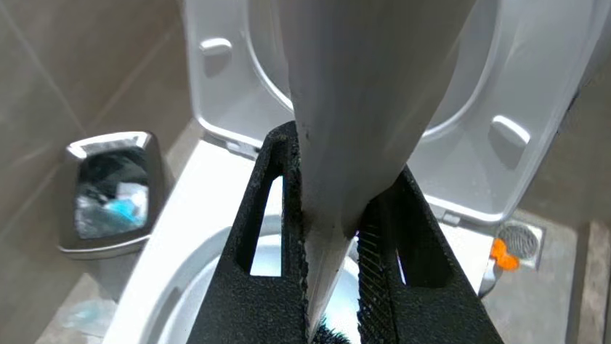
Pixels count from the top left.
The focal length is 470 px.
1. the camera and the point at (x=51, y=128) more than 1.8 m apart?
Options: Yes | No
No
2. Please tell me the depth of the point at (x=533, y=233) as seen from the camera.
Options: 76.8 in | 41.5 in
41.5 in
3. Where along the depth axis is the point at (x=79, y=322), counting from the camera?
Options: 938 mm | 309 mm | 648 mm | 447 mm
938 mm
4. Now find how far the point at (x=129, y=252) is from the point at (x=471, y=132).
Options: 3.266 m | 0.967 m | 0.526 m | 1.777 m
0.526 m
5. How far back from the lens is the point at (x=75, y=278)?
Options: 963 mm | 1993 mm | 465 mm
963 mm
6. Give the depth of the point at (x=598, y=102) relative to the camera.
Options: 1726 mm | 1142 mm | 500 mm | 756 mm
756 mm
